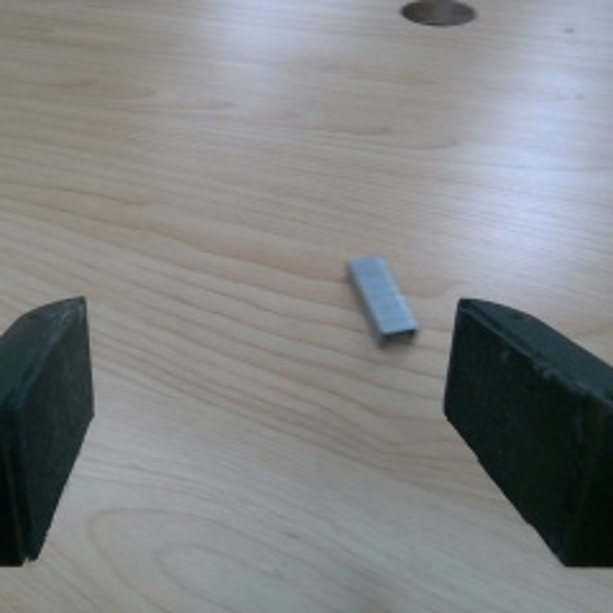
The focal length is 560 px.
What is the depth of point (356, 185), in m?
0.248
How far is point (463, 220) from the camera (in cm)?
22.7
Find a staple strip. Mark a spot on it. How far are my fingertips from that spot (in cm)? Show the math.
Where the fingertips would meet: at (270, 338), depth ≈ 11.2 cm
Staple strip: at (384, 297), depth ≈ 19.0 cm
Forward = object depth - fingertip depth = 19.0 - 11.2 = 7.8 cm
Right of the fingertips ≈ 4.5 cm
Down from the fingertips ≈ -0.9 cm
Distance = √(forward² + right² + down²) = √(7.8² + 4.5² + (-0.9)²) = 9.0 cm
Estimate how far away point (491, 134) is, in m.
0.269
